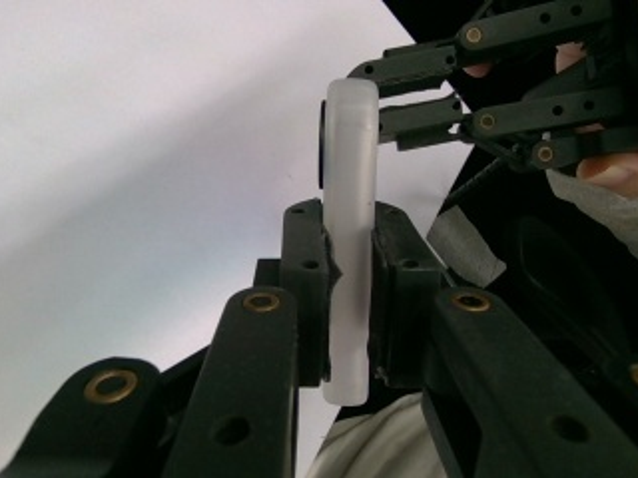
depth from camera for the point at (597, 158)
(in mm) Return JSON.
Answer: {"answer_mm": 168}
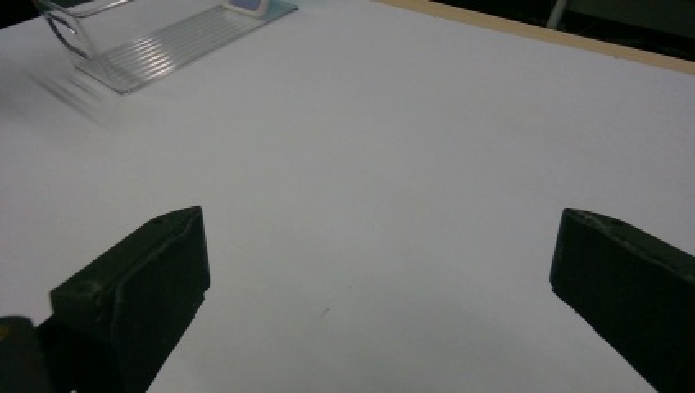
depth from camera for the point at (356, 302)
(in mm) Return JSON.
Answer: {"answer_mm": 193}
